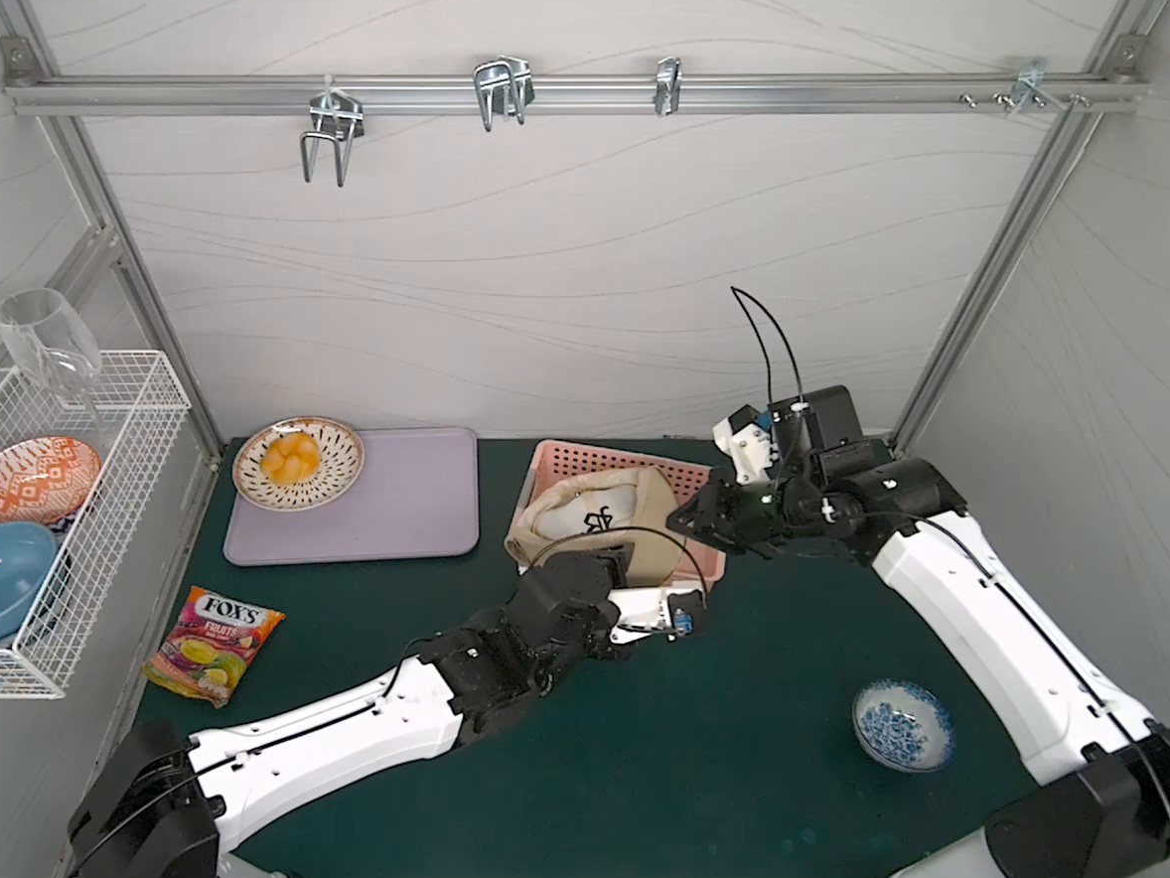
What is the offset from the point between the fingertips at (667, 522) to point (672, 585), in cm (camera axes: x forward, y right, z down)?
-12.2, -1.9, 5.4
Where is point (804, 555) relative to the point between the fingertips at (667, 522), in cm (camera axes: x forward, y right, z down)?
-11.4, 10.3, 2.8
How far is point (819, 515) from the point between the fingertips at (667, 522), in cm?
22.4
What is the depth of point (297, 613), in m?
1.007
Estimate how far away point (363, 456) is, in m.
1.162
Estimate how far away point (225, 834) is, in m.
0.437
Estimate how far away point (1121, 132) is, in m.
0.823
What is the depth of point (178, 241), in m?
0.983
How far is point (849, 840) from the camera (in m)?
0.828
